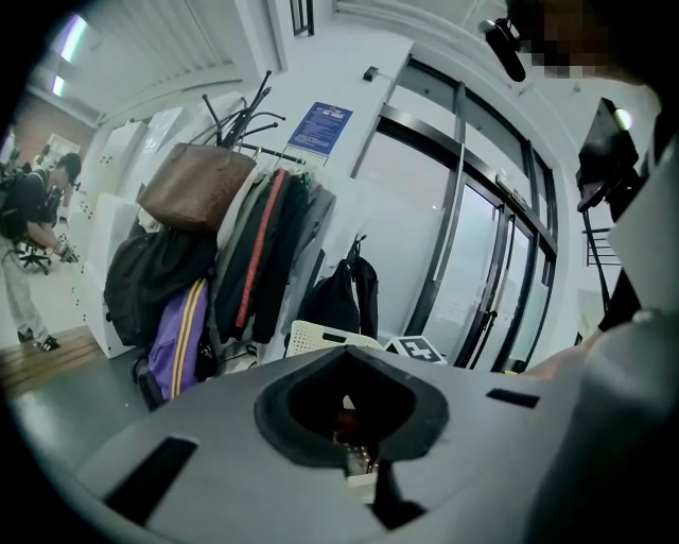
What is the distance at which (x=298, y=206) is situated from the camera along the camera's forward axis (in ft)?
2.012

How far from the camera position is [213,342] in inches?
20.44

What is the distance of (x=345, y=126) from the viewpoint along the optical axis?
866 mm

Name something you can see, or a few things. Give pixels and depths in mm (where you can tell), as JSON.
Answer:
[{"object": "basket", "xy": [318, 337], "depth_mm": 409}, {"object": "person", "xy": [23, 202]}]

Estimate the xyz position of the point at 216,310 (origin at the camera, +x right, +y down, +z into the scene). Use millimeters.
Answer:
(-441, 145, 471)

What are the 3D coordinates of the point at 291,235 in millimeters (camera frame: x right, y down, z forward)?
(-200, -134, 603)

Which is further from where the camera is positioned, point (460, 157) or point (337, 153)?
point (460, 157)

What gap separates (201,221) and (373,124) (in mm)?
1568

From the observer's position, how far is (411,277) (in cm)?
129.8

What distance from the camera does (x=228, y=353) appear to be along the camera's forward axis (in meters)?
0.704

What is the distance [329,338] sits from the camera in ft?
1.375

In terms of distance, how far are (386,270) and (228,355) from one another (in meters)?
1.230

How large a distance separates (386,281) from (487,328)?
1.291 m

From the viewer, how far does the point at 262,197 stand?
53.1 cm

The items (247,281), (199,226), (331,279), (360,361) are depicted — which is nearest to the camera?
(360,361)

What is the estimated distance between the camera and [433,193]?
4.273 feet

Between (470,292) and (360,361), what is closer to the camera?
(360,361)

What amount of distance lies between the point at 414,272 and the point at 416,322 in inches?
16.98
